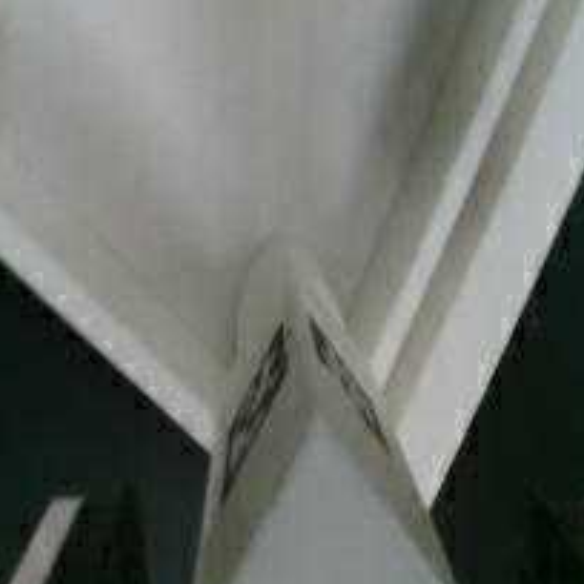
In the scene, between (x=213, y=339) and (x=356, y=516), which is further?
(x=213, y=339)

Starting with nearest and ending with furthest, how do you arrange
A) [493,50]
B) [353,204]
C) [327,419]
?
1. [327,419]
2. [493,50]
3. [353,204]

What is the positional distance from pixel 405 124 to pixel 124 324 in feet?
0.32

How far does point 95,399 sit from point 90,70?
0.06 metres

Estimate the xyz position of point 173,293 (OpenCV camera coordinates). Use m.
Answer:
(-0.040, 0.000, 0.154)

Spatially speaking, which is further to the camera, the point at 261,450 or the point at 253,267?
the point at 253,267

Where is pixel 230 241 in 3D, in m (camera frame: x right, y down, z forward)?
(-0.021, -0.010, 0.154)

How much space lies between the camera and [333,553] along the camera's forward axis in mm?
66

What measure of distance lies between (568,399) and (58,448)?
0.645 feet

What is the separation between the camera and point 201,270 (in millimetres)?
154

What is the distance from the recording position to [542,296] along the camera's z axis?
0.578 feet

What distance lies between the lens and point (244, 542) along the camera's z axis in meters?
0.07

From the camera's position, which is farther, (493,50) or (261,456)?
(493,50)

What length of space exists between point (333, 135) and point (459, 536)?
0.361 feet

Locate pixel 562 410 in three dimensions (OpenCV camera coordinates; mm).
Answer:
(112, 28, 186)

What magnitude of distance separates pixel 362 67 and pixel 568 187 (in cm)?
6.6

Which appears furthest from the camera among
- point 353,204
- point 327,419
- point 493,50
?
point 353,204

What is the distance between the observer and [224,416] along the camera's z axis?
118mm

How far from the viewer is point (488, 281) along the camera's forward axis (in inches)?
5.44

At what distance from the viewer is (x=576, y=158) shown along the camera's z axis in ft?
0.44

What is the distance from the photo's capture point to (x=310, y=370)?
76 millimetres

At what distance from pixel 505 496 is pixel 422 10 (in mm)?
118

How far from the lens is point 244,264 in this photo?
15.6 cm
